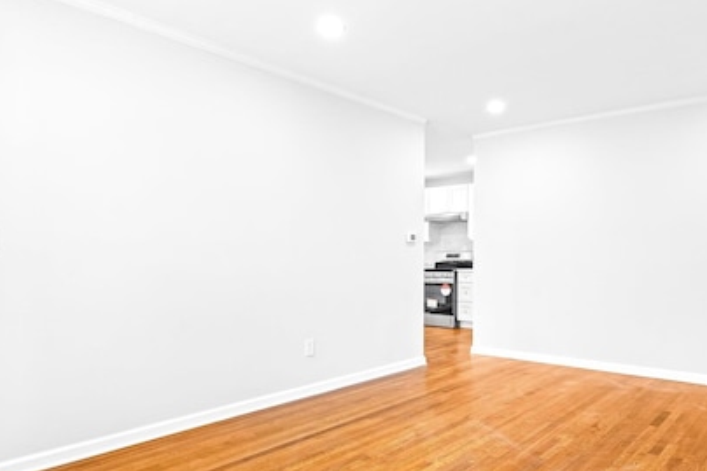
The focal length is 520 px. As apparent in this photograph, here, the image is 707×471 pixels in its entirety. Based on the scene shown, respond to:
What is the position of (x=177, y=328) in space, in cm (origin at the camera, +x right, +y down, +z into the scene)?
(-107, 59, 337)

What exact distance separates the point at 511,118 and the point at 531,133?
41 cm

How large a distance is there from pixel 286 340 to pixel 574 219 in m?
3.00

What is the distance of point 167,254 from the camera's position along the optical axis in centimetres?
336

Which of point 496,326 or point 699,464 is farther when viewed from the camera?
point 496,326

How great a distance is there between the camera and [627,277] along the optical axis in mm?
4495

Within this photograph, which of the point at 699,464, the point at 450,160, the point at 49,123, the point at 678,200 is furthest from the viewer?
the point at 450,160

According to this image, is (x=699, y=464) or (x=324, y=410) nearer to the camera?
(x=699, y=464)

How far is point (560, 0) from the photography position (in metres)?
2.72

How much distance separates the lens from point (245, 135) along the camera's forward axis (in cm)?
378

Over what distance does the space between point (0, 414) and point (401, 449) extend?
2001mm

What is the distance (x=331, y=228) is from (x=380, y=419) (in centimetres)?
161

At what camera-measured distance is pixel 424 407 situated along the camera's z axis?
3646 mm

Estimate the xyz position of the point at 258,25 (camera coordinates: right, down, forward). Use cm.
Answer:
(-54, -124, 328)

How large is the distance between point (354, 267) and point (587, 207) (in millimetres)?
2343

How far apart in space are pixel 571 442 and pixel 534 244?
2.67 m

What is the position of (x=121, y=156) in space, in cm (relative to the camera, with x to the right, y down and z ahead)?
(-129, -44, 320)

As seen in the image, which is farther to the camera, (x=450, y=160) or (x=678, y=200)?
(x=450, y=160)

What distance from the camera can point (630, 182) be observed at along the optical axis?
4.53 metres

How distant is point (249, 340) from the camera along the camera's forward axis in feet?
12.2

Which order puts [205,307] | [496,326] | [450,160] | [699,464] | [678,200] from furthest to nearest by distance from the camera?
[450,160] > [496,326] > [678,200] > [205,307] > [699,464]

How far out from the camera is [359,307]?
14.8 feet

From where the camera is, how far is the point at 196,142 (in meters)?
3.53
